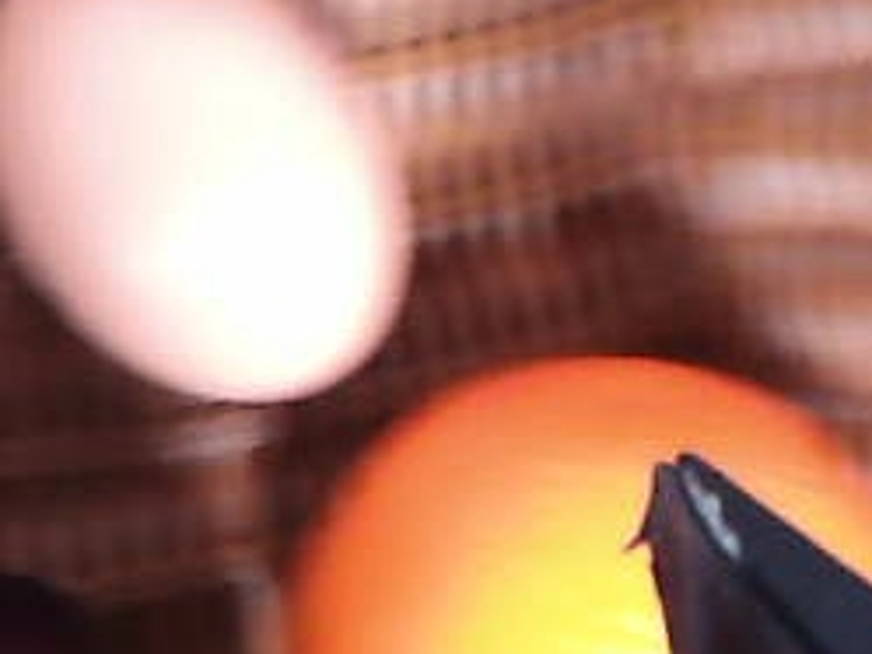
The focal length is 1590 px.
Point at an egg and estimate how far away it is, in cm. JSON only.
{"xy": [183, 169], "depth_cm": 17.1}
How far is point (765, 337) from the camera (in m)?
0.216
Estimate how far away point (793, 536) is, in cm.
11.1
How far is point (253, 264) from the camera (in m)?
0.173
